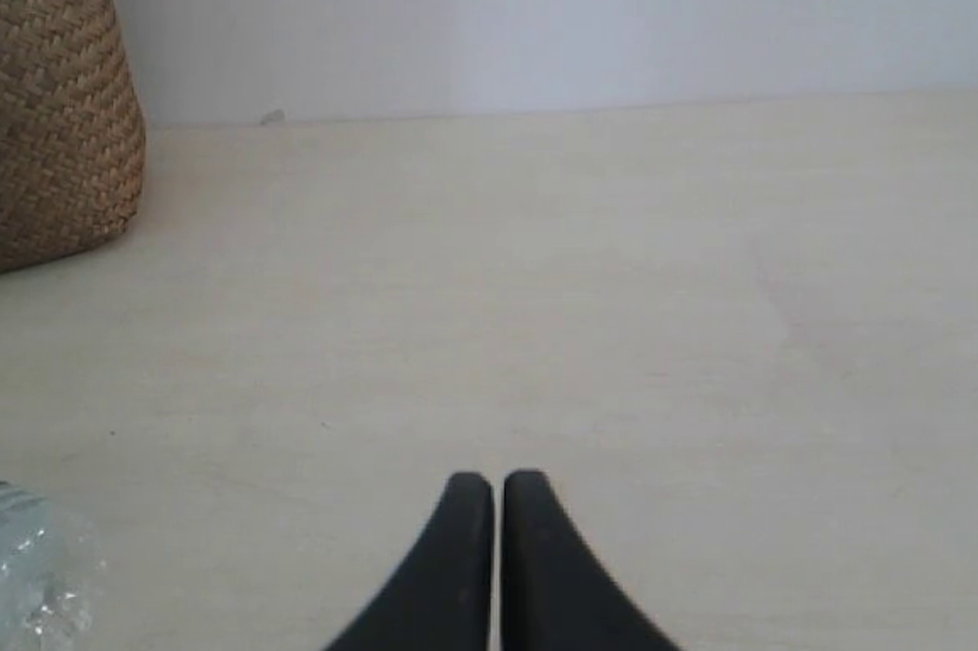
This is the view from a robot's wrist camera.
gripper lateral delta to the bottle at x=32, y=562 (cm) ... 18.5 left
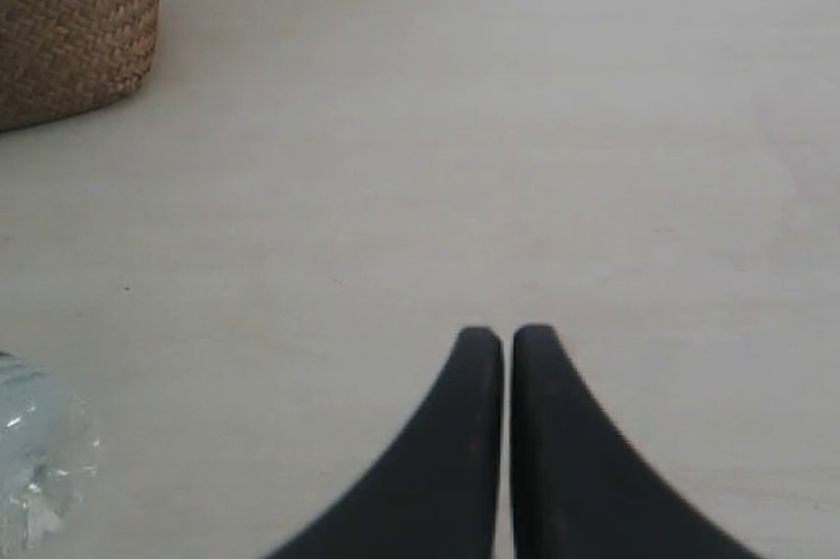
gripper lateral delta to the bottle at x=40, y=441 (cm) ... 18.3 left
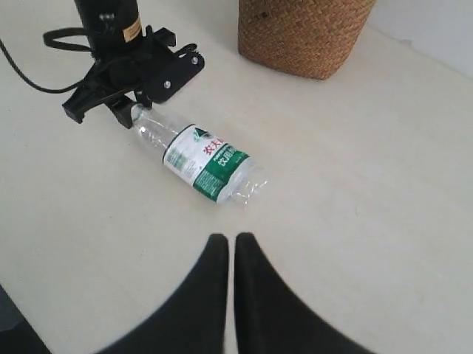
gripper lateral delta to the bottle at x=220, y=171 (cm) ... 1.3 left
